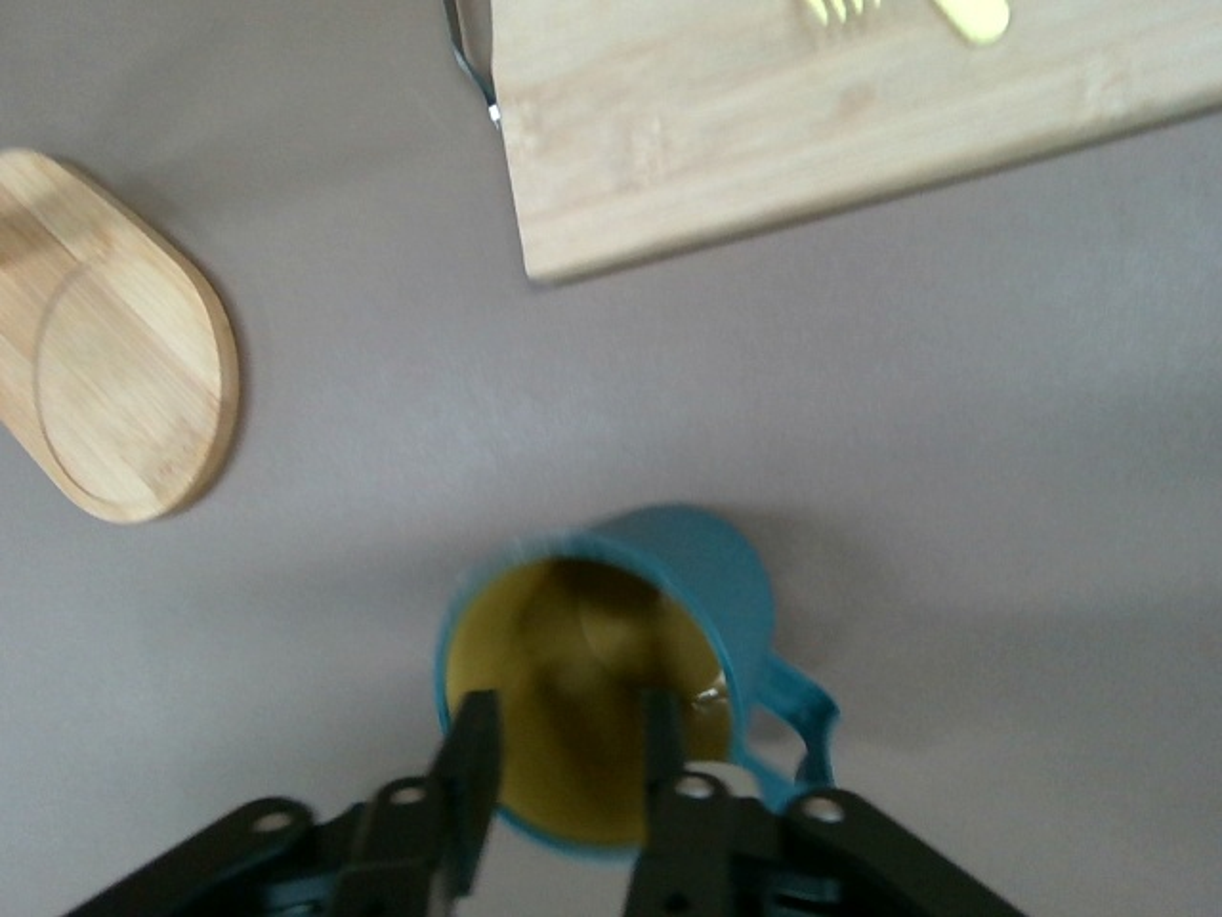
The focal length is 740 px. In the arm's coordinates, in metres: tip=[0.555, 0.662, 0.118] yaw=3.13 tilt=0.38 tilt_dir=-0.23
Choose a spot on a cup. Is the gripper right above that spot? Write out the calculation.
Cup: pixel (579, 654)
Going straight down, the gripper lands at: (686, 623)
Gap right in the image ≈ -0.035 m
Gap up in the image ≈ -0.010 m
Image right, in the arm's axes = (cos(yaw), sin(yaw)) = (cos(3.13), sin(3.13)) = (-1.000, 0.012)
Image up, in the arm's axes = (-sin(yaw), cos(yaw)) = (-0.012, -1.000)
Move = gap right × image right + gap up × image up = -0.035 × (-1.000, 0.012) + (-0.010) × (-0.012, -1.000) = (0.035, 0.010) m
Target = tip + move = (0.555, 0.662) + (0.035, 0.010) = (0.590, 0.672) m
Length of the move = √(0.035² + 0.010²) = 0.036 m
Lined up (within 0.02 m)? 0.036 ≥ 0.02, so no
